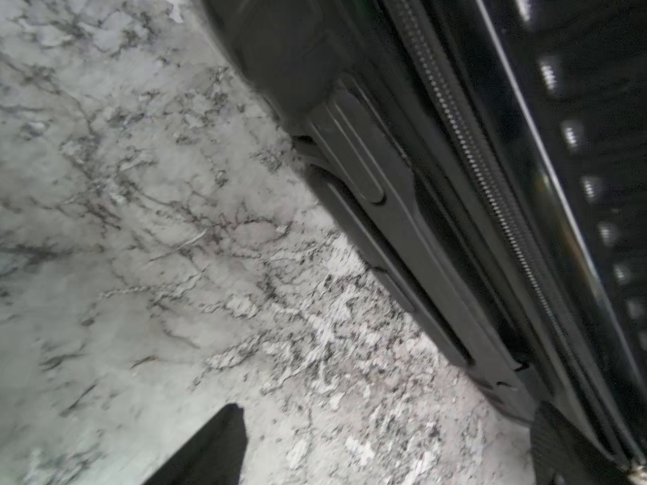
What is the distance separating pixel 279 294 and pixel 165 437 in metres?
0.074

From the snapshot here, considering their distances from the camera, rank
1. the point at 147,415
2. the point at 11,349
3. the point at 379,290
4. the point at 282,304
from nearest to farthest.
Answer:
1. the point at 11,349
2. the point at 147,415
3. the point at 282,304
4. the point at 379,290

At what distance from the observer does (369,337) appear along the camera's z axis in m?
0.227

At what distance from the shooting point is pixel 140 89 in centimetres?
16.2

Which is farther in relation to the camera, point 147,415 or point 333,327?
point 333,327

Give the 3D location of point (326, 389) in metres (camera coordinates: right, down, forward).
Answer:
(0.003, 0.080, 0.206)

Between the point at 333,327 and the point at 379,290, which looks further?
the point at 379,290

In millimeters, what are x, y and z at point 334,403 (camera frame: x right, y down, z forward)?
(8, 89, 209)

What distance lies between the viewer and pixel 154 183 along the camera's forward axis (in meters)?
0.163

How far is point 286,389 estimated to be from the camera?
0.193 m

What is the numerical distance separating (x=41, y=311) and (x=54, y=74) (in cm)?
8.3

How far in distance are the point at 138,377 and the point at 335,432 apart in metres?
0.112

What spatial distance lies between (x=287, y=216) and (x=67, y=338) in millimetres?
103

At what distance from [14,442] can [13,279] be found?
51 millimetres

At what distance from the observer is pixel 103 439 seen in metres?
0.150

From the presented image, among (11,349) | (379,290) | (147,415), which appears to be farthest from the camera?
(379,290)

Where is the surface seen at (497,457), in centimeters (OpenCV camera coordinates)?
(16.4, 18.9, 30.4)

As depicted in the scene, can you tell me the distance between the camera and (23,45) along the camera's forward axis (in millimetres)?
143

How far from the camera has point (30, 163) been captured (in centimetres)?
14.2

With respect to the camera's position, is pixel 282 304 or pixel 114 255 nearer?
pixel 114 255

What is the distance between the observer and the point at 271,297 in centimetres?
19.1

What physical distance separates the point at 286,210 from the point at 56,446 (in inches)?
4.95

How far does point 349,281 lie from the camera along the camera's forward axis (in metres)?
0.221
